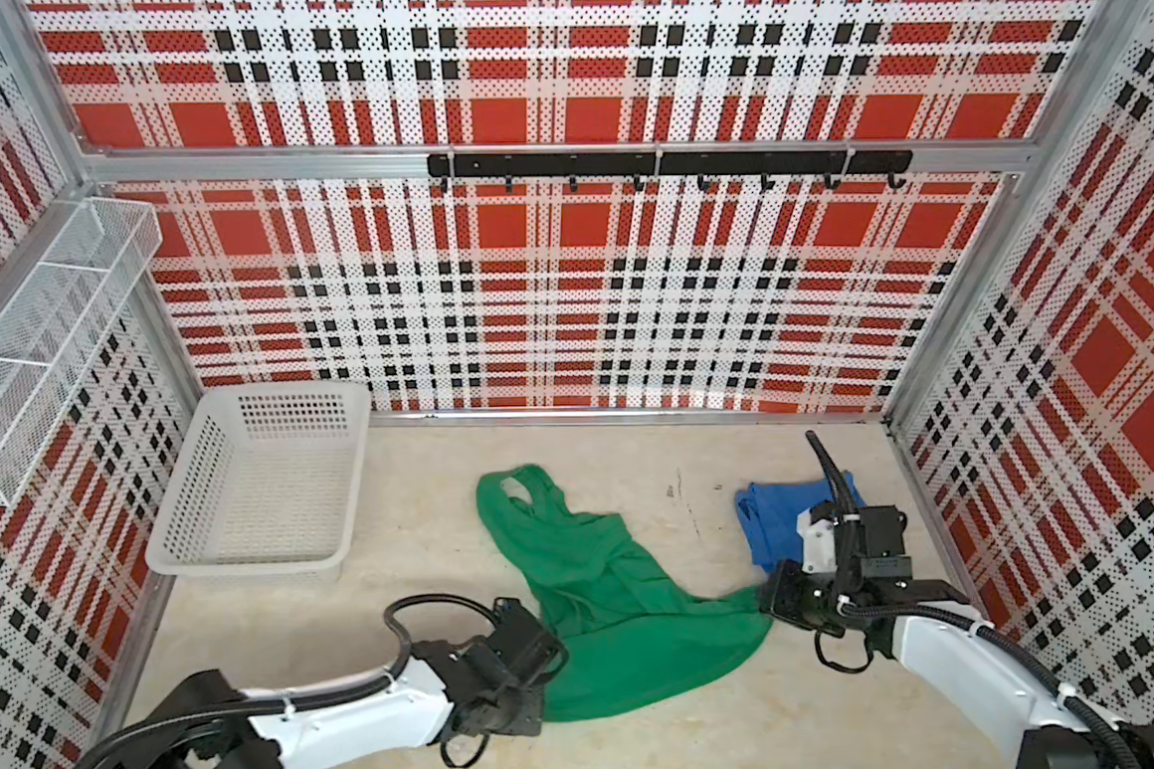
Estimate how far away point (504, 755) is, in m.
0.878
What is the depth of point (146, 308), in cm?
105.8
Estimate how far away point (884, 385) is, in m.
1.230
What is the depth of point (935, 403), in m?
1.178
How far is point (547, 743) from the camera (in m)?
0.888
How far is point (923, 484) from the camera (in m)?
1.205
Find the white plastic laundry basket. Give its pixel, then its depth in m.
(265, 480), 1.152 m
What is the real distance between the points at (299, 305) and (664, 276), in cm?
55.3
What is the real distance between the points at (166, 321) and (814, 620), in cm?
99.4
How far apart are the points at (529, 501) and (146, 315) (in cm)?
62.6
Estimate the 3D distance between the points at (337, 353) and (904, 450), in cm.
97.3
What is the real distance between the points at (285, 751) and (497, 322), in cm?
81.7
